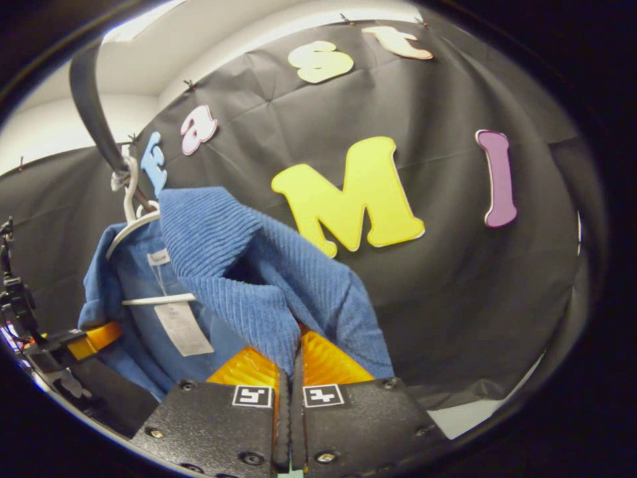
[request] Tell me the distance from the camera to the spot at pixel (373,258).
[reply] roughly 54.0 centimeters
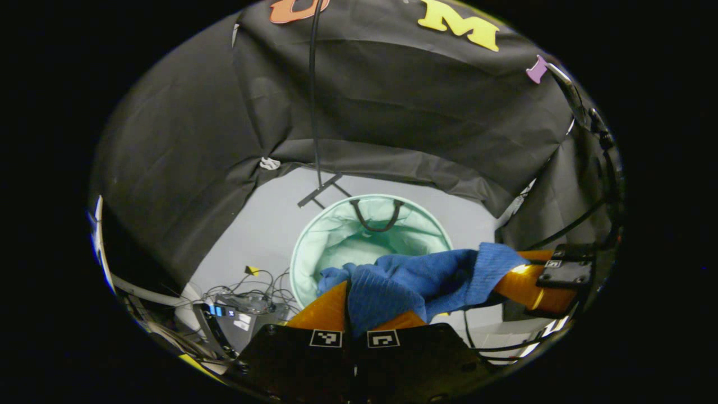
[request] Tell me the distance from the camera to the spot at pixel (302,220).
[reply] roughly 81.5 centimeters
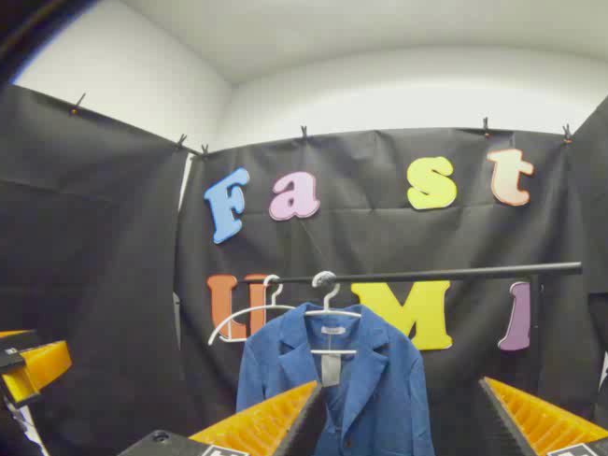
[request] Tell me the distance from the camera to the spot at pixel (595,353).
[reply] roughly 58.6 centimeters
